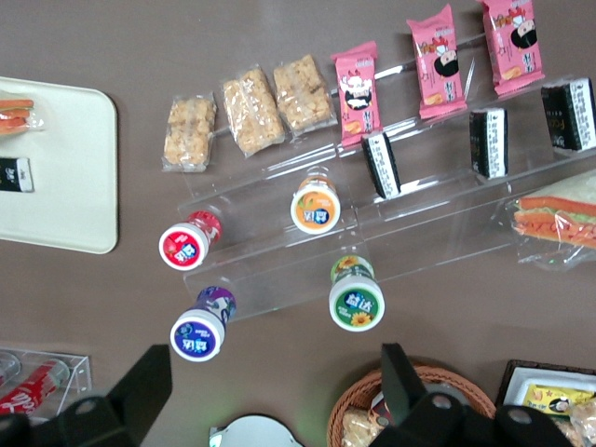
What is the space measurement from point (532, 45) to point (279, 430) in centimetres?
72.9

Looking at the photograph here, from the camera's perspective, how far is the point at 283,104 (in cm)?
49.5

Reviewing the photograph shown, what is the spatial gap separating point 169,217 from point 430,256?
0.433m

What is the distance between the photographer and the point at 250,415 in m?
0.686

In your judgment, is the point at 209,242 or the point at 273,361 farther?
the point at 273,361

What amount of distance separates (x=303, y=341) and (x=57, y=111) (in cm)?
55.3

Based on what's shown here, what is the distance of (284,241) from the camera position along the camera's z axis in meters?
0.566

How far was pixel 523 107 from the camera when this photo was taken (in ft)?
1.659

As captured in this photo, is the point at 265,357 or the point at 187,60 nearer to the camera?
the point at 187,60

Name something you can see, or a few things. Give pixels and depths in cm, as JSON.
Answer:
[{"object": "cream tray", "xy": [70, 178], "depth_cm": 58.7}, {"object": "green gum", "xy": [358, 303], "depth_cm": 35.5}]

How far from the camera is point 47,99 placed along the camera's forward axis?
55.5 cm

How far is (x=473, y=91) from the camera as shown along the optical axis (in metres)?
0.504

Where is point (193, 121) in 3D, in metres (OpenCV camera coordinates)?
(-0.156, -0.147, 0.512)

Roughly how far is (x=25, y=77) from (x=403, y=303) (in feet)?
2.302

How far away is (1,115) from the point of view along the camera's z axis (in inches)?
20.76

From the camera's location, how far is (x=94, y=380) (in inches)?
27.23

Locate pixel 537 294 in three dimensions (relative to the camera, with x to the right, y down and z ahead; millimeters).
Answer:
(386, 116, 583)

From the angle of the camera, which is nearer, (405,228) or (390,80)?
(390,80)
